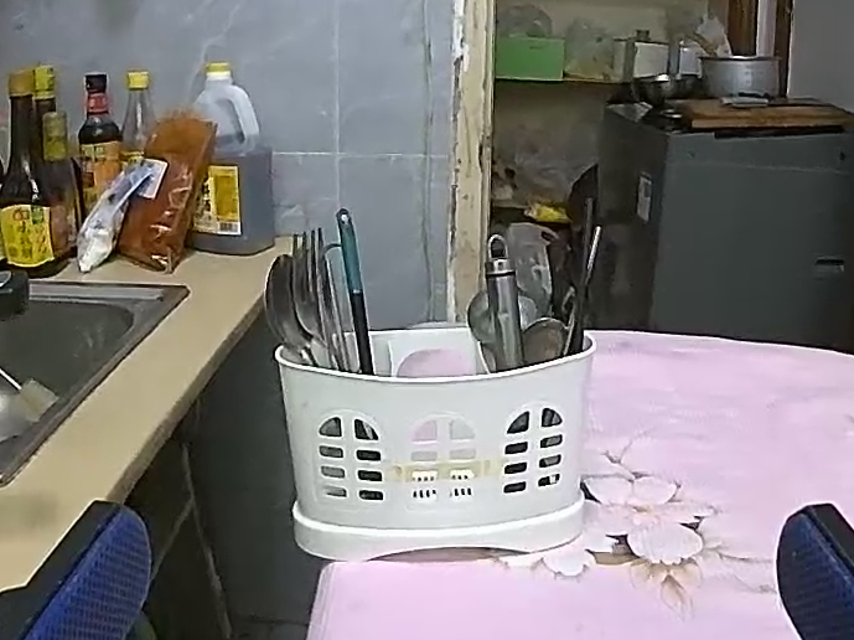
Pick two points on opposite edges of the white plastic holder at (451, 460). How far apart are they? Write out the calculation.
Physical size ≈ 17.5 cm
Opposite edges: (292, 447), (585, 432)
Apparent size = √((585 − 292)² + (447 − 432)²) = 293 px
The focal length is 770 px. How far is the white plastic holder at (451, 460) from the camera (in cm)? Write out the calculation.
Distance = focal length × physical size / apparent size = 770 × 17.5 / 293 = 46.0 cm
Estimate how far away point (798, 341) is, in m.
1.512
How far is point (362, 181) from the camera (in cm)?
104.6
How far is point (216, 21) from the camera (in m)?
0.969
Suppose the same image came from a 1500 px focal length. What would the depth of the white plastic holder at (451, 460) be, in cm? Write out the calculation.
Distance = focal length × physical size / apparent size = 1500 × 17.5 / 293 = 89.6 cm
